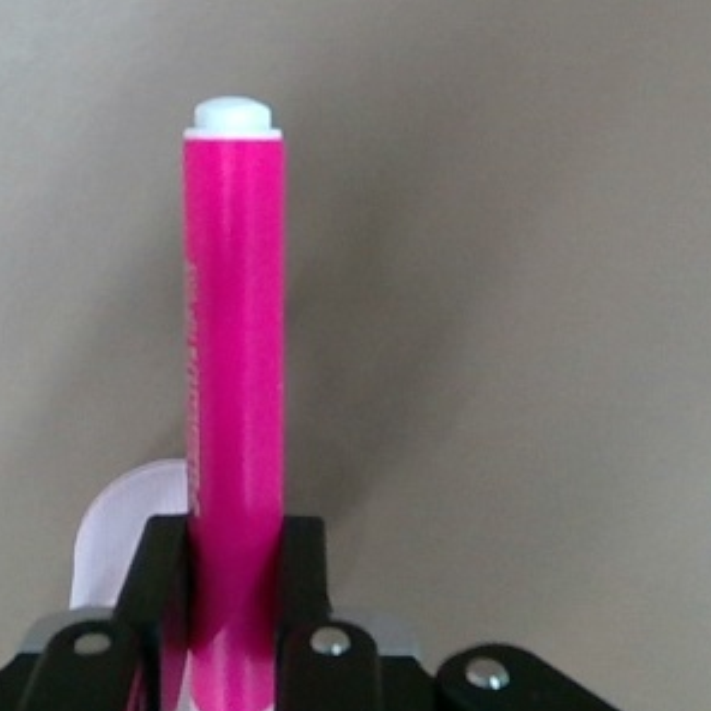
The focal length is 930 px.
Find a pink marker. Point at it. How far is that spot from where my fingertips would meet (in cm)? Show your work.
Where the fingertips would meet: at (232, 571), depth ≈ 16.4 cm
Pink marker: at (231, 150), depth ≈ 12.8 cm
Ahead = object depth − fingertip depth = 12.8 − 16.4 = -3.6 cm
Right of the fingertips ≈ 0.2 cm
Down from the fingertips ≈ -7.2 cm
Total distance = √(ahead² + right² + down²) = √((-3.6)² + 0.2² + (-7.2)²) = 8.1 cm
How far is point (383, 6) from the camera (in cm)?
35.5
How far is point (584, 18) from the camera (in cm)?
37.0
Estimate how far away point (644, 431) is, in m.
0.401
